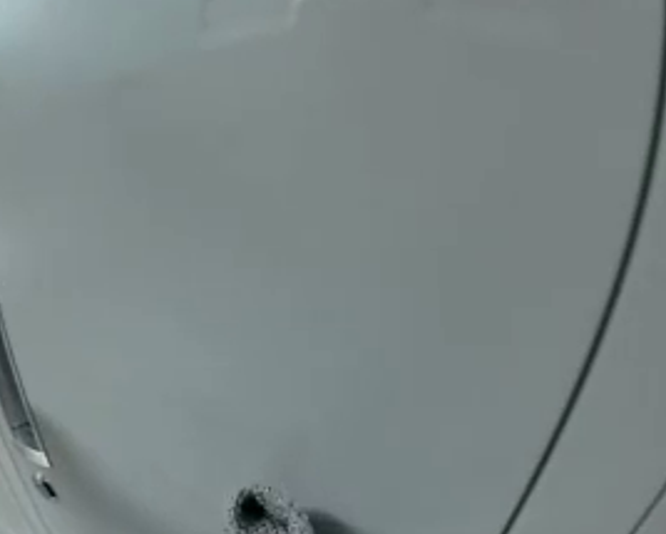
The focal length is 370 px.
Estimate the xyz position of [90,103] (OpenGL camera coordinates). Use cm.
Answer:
(-6.2, 4.6, -9.0)

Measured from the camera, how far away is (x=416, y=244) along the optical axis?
0.232 feet

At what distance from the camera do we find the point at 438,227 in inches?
2.71

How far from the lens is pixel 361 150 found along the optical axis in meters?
0.07

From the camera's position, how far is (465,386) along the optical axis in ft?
0.24

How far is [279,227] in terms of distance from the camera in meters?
0.08

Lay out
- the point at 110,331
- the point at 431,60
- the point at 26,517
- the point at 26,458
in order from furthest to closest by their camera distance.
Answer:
the point at 26,517 → the point at 26,458 → the point at 110,331 → the point at 431,60

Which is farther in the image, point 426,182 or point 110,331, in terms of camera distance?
point 110,331

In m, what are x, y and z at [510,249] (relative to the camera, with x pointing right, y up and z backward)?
(0.031, 0.004, -0.065)

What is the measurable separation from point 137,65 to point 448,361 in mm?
97

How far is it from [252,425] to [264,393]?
0.01m

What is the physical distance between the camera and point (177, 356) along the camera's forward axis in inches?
3.83

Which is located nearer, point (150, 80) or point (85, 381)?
point (150, 80)

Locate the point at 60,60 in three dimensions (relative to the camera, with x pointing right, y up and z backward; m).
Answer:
(-0.074, 0.063, -0.091)

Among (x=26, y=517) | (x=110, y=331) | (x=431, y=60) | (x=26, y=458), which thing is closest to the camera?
(x=431, y=60)

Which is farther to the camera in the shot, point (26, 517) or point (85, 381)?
point (26, 517)

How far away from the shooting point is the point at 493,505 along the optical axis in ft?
0.24

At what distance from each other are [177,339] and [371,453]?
0.06m

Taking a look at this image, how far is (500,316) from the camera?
0.07 meters

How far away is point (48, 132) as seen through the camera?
98mm

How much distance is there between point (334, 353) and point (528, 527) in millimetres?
66

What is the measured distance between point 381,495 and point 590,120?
3.66 inches

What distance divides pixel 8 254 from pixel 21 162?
0.123 ft
